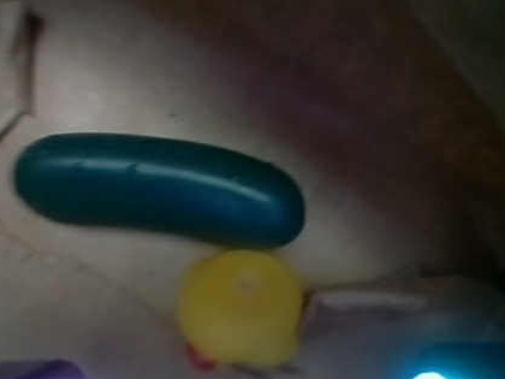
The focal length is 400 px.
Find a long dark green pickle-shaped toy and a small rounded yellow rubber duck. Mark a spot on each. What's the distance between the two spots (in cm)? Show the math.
Long dark green pickle-shaped toy: pixel (159, 188), depth ≈ 9.2 cm
Small rounded yellow rubber duck: pixel (242, 309), depth ≈ 9.5 cm
Gap across the image ≈ 3.4 cm
Depth gap = 9.5 - 9.2 = 0.3 cm
Total distance = √(gap across the image² + depth gap²) = √(3.4² + 0.3²) = 3.4 cm
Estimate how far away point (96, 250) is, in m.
0.115
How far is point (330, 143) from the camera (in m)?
0.111
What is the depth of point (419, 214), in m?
0.115
